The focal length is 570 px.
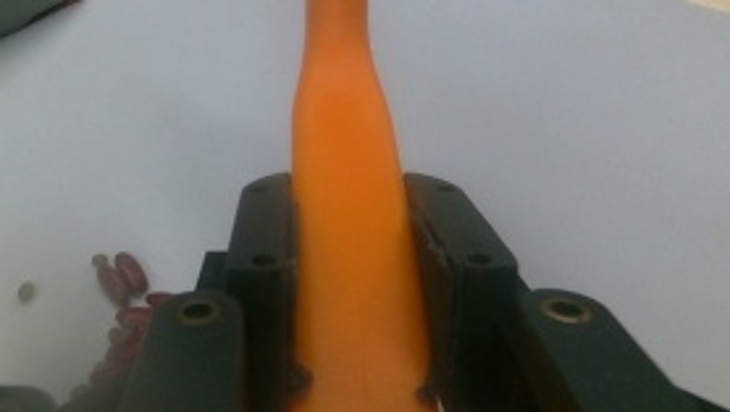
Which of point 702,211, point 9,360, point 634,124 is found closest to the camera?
point 9,360

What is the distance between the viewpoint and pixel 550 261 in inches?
7.54

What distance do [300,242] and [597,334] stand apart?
1.64 inches

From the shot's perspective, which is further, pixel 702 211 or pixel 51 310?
pixel 702 211

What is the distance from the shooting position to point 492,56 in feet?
0.851

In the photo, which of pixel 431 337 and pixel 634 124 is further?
pixel 634 124

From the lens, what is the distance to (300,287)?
3.33 inches

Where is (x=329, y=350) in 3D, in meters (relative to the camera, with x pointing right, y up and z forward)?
(-0.005, -0.020, 0.080)

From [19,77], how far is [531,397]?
23.4cm

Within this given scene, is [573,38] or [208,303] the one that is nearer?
[208,303]

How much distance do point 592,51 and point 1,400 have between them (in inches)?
10.66

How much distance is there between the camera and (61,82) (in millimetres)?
220

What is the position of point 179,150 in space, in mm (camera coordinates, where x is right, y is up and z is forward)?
(-68, 20, 204)

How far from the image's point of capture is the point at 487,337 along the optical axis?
0.078 m

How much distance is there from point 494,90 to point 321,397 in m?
0.193

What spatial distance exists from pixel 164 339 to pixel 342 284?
0.029 m

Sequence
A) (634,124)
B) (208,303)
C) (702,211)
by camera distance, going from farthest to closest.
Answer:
(634,124), (702,211), (208,303)

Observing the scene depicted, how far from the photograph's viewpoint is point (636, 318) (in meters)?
0.182

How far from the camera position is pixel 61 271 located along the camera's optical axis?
6.56 inches

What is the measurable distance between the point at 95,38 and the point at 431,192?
8.18 inches

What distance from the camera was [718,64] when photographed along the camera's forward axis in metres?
0.273

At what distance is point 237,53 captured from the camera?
0.797 ft

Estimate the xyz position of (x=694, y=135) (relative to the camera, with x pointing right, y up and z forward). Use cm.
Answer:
(12.8, 2.8, 24.0)
